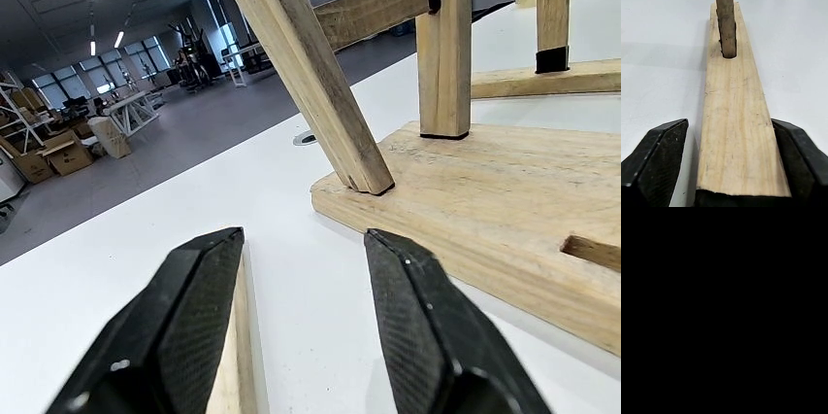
Out of the point at column 643, row 59 and the crossbar-fitted leg at column 734, row 96, which one is the farther away?
A) the crossbar-fitted leg at column 734, row 96
B) the point at column 643, row 59
Answer:
B) the point at column 643, row 59
Need depth of the point at column 704, row 157 from the camera.
A) 1.5 centimeters
B) 13.8 centimeters
C) 3.2 centimeters
D) 6.7 centimeters
Answer:
D) 6.7 centimeters
Please tell me the depth of the point at column 798, row 145 as seen from the camera.
A) 6.1 centimeters
B) 3.6 centimeters
Answer:
A) 6.1 centimeters
From this vantage point, how far off is the point at column 772, row 151?
A) 28.7 centimeters
B) 59.2 centimeters
C) 13.9 centimeters
D) 6.7 centimeters
Answer:
D) 6.7 centimeters
